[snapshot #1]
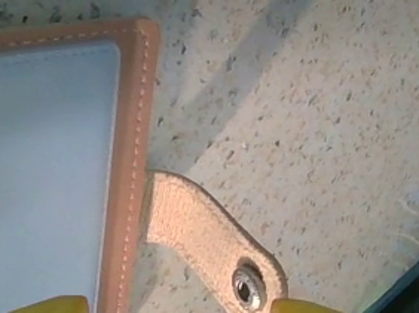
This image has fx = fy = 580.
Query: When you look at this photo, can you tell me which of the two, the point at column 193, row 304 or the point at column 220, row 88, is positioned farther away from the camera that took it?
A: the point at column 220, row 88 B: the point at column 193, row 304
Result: B
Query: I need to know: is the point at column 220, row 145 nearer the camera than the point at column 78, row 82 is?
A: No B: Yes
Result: A
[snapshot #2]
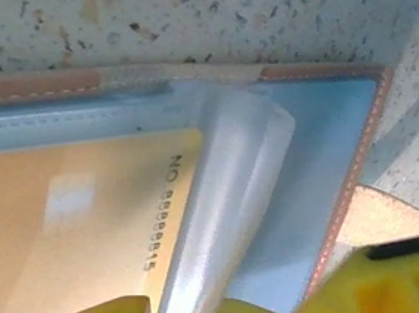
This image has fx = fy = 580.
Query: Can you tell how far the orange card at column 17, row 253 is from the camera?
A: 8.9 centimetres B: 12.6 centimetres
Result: A
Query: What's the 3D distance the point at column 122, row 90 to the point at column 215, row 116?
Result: 2.4 centimetres
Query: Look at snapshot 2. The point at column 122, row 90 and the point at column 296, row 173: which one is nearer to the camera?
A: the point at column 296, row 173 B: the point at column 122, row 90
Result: B
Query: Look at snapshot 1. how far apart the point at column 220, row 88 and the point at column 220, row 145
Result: 2.0 centimetres
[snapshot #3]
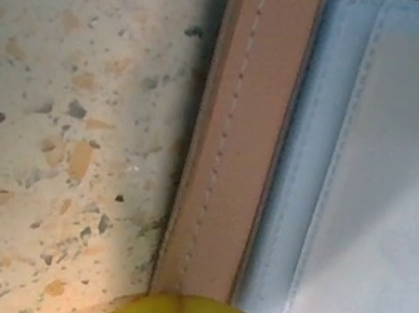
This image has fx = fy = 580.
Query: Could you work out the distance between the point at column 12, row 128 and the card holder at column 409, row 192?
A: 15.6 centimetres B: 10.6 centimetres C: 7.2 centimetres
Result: C
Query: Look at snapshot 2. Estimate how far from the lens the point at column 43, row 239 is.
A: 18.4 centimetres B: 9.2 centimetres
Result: B
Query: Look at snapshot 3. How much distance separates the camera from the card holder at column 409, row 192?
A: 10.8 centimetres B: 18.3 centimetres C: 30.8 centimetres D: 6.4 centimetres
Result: A
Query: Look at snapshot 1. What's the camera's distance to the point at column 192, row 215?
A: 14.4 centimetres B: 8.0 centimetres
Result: A
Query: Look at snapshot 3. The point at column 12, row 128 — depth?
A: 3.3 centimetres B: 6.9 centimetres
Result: B
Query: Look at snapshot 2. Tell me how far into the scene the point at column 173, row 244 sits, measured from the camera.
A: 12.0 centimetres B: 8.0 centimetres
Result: A
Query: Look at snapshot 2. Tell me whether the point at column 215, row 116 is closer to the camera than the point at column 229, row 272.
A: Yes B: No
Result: A
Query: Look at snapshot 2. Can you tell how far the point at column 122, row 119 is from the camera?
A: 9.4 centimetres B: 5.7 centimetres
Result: A
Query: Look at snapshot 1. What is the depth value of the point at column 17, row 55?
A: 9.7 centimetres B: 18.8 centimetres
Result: A
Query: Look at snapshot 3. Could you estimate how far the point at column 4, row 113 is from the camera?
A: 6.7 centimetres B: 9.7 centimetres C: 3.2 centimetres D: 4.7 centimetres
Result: A
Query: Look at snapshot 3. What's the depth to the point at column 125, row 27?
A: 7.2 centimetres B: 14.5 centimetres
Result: A
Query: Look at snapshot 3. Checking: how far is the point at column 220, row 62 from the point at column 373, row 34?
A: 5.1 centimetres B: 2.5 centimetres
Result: B
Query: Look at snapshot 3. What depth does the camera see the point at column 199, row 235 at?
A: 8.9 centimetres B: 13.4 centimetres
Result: A
